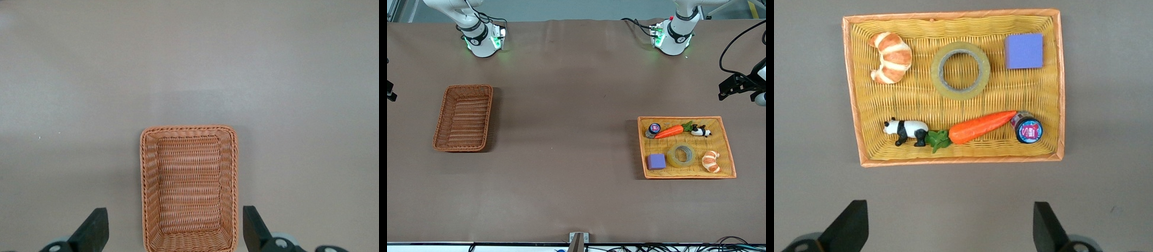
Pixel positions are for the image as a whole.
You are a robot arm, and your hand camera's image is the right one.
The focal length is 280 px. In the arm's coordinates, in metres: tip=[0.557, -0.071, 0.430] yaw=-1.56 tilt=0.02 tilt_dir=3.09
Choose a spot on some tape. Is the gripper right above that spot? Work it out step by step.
Tape: at (936, 72)
Spot straight below the gripper: (964, 118)
Error right in the image ≈ -0.049 m
Error up in the image ≈ 0.097 m
Image right, in the arm's axes = (cos(yaw), sin(yaw)) = (cos(-1.56), sin(-1.56)) = (0.011, -1.000)
Image up, in the arm's axes = (-sin(yaw), cos(yaw)) = (1.000, 0.011)
Move = error right × image right + error up × image up = -0.049 × (0.011, -1.000) + 0.097 × (1.000, 0.011) = (0.096, 0.050) m
New position = tip + move = (0.557, -0.071) + (0.096, 0.050) = (0.653, -0.021) m
Length of the move = √(0.096² + 0.050²) = 0.108 m
Lined up (within 0.02 m)? 0.108 ≥ 0.02, so no
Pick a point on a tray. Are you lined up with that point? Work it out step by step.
Tray: at (951, 160)
Spot straight below the gripper: (964, 118)
Error right in the image ≈ -0.026 m
Error up in the image ≈ -0.073 m
Image right, in the arm's axes = (cos(yaw), sin(yaw)) = (cos(-1.56), sin(-1.56)) = (0.011, -1.000)
Image up, in the arm's axes = (-sin(yaw), cos(yaw)) = (1.000, 0.011)
Move = error right × image right + error up × image up = -0.026 × (0.011, -1.000) + (-0.073) × (1.000, 0.011) = (-0.073, 0.025) m
New position = tip + move = (0.557, -0.071) + (-0.073, 0.025) = (0.484, -0.046) m
Length of the move = √((-0.073)² + 0.025²) = 0.077 m
Lined up (within 0.02 m)? 0.077 ≥ 0.02, so no
